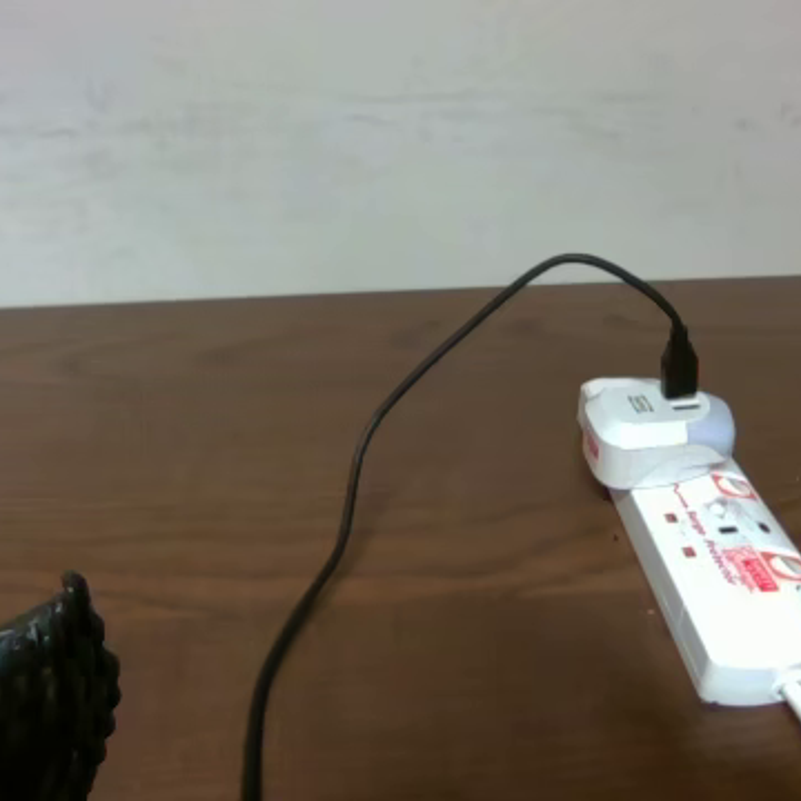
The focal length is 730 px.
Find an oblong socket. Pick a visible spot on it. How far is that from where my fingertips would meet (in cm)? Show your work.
Where the fingertips would meet: pixel (452, 662), depth ≈ 9.5 cm
Oblong socket: pixel (715, 566), depth ≈ 30.0 cm
Forward = object depth − fingertip depth = 30.0 − 9.5 = 20.5 cm
Right of the fingertips ≈ 10.9 cm
Down from the fingertips ≈ 3.6 cm
Distance = √(forward² + right² + down²) = √(20.5² + 10.9² + 3.6²) = 23.5 cm
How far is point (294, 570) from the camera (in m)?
0.337
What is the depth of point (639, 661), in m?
0.290
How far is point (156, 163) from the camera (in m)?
0.551
